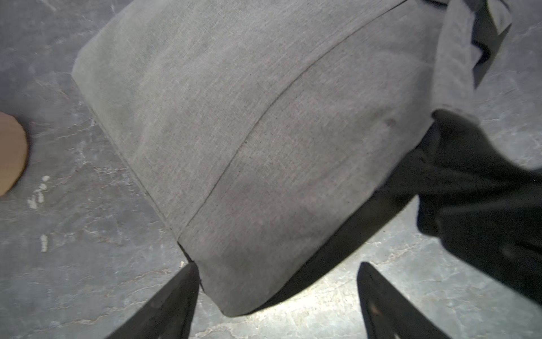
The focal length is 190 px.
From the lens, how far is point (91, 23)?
0.251m

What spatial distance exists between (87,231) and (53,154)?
10.0cm

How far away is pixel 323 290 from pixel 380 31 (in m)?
0.210

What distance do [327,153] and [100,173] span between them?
0.857 ft

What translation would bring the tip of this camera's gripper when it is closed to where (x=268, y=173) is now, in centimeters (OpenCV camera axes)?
(-0.2, -4.7, 1.0)

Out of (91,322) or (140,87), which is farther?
(91,322)

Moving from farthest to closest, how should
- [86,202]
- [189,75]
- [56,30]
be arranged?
1. [56,30]
2. [86,202]
3. [189,75]

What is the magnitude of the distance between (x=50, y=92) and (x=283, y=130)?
1.065 ft

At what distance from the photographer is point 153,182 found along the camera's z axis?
133 mm

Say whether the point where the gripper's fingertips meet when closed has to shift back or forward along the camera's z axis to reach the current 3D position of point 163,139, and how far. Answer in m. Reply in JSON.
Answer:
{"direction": "forward", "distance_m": 0.038}

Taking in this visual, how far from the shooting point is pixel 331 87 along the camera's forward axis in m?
0.104

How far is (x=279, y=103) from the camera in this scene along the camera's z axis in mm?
108

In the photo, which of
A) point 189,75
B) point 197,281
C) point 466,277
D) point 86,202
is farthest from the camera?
point 86,202

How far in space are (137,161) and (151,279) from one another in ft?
0.443

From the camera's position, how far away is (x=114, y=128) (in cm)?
15.6

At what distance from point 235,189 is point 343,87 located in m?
0.080

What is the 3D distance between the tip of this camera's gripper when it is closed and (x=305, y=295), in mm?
128

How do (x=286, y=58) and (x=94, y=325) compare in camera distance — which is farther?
(x=94, y=325)

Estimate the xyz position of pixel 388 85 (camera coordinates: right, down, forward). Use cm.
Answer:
(6.1, -4.0, 9.8)

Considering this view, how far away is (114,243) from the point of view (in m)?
0.210

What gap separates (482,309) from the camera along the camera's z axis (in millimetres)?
187

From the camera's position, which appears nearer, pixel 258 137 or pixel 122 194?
pixel 258 137

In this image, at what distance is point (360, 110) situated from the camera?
0.316ft

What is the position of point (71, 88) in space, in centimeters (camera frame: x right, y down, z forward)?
(-25.3, -9.3, 23.9)

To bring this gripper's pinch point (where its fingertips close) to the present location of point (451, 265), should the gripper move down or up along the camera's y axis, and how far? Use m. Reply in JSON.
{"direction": "down", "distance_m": 0.043}

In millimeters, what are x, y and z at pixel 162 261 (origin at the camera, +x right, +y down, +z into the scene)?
(-118, 96, 205)

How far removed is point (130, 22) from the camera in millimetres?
162
